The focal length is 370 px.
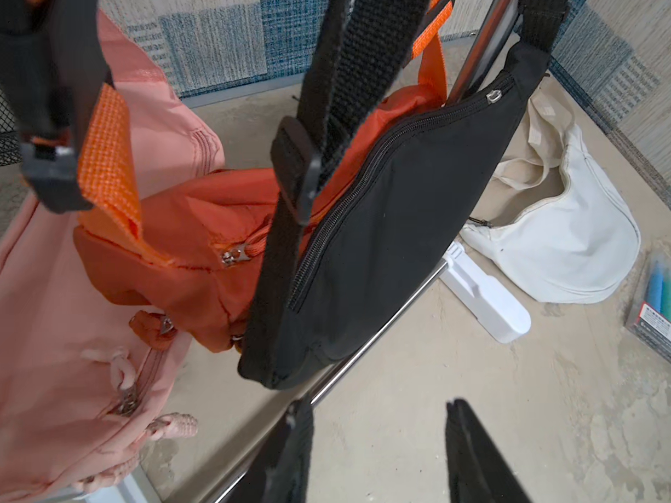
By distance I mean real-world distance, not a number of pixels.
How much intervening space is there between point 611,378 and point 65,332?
0.555 meters

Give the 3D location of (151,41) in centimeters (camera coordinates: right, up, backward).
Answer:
(-22.6, 24.7, -47.0)

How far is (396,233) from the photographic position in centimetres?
27.9

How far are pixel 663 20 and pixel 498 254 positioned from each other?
0.477 metres

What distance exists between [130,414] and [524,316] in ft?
1.242

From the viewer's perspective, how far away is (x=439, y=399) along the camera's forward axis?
41.3 centimetres

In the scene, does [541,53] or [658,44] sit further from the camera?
[658,44]

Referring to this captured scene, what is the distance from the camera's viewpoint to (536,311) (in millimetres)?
460

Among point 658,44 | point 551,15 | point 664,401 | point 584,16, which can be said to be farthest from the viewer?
point 584,16

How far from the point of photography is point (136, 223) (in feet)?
0.362

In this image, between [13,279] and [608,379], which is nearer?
[13,279]

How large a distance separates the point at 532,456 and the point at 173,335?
38.5 centimetres

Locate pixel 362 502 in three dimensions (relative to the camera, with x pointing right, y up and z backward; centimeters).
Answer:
(2.9, -22.3, -37.5)

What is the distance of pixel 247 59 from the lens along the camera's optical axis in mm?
541

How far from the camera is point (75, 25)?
0.249 feet

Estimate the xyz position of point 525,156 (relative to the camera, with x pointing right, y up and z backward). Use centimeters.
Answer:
(31.1, 14.6, -55.5)

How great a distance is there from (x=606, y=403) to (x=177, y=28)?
2.242 feet

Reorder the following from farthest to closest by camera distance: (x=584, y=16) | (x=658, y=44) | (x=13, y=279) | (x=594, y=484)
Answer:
(x=584, y=16) > (x=658, y=44) > (x=594, y=484) > (x=13, y=279)

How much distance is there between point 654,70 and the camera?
54.2 cm

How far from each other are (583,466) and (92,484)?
17.67 inches

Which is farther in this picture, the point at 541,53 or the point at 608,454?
the point at 608,454

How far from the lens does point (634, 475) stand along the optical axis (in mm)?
396

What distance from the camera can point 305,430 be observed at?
0.324 ft
